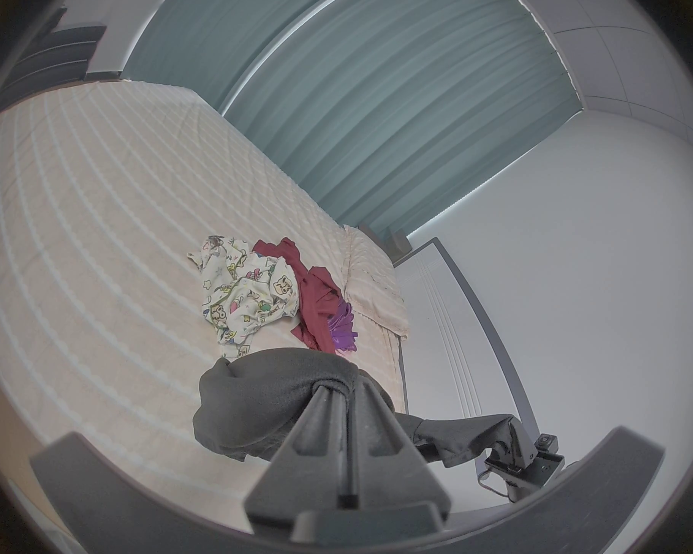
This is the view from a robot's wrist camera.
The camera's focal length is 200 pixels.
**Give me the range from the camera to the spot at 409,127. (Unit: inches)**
Depth: 45.2 inches.

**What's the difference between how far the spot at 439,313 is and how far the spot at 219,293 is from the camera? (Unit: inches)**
Roughly 20.0 inches.

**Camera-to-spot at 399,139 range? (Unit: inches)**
About 47.5 inches.

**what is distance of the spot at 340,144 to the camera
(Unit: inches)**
Close to 49.5 inches.

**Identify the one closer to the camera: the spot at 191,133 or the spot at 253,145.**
The spot at 191,133 is nearer the lens.

